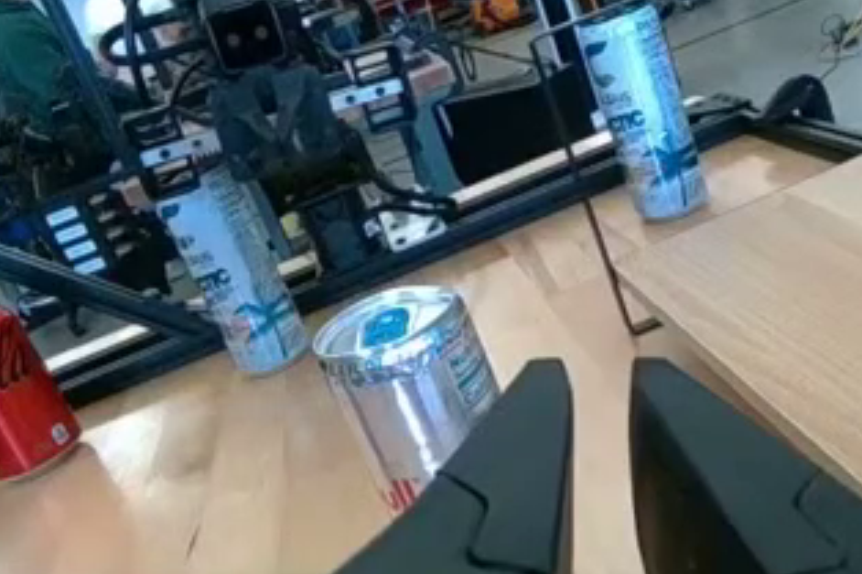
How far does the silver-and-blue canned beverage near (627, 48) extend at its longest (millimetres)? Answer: 153 mm
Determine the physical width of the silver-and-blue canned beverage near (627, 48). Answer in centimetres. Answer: 5.3 cm
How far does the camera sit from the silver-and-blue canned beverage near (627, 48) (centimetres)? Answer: 61.9 cm
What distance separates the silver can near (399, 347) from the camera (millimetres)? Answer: 279 mm
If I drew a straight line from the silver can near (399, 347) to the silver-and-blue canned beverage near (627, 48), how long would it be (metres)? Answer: 0.397 m
